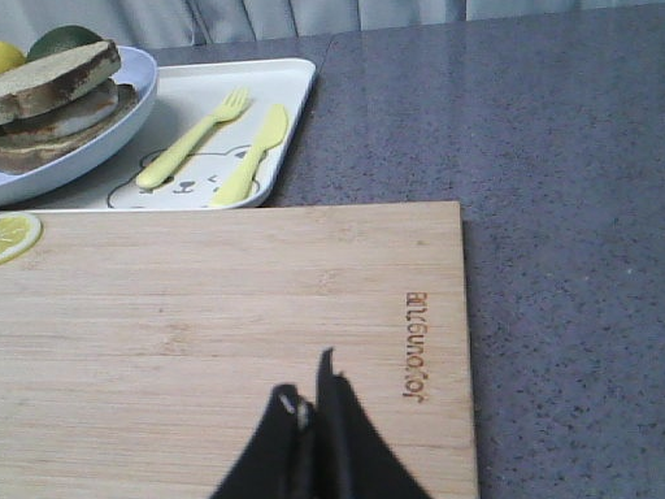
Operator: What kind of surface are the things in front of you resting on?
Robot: They are resting on a dark, speckled countertop.
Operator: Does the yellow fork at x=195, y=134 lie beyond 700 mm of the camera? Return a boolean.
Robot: False
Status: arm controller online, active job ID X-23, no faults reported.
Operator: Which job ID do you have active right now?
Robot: Job ID X-23
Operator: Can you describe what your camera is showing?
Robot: My dark gripper is over a pale wooden board, with a white tray holding a yellow fork and knife behind it and a bowl of bread slices at the upper left.
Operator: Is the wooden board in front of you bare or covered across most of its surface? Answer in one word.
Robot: Bare
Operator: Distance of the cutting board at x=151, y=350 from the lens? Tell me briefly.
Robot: Somewhere near 309 mm.
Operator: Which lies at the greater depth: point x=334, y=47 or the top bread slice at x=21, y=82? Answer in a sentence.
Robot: It's point x=334, y=47.
